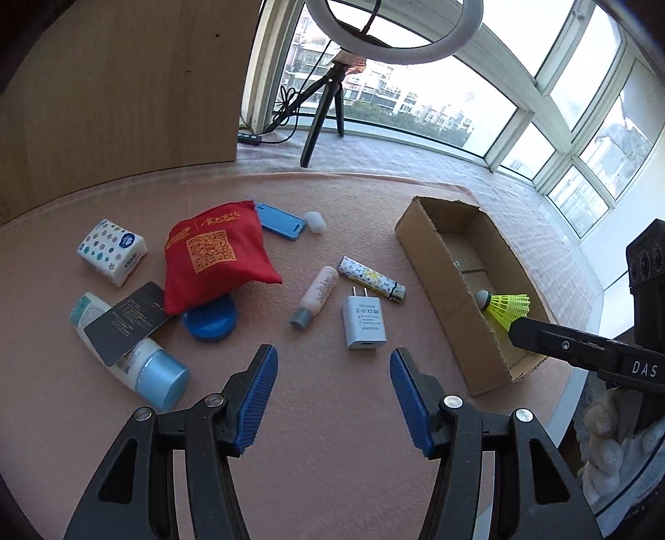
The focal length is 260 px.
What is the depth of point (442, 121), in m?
0.623
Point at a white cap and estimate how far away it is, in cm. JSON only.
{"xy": [315, 221], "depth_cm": 30.7}
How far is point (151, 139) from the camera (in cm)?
25.4
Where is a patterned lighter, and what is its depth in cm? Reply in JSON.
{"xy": [372, 281], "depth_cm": 28.2}
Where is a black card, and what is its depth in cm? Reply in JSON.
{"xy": [125, 328], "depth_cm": 15.5}
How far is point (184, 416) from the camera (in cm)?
6.8
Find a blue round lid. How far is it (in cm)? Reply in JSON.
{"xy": [212, 320], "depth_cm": 20.0}
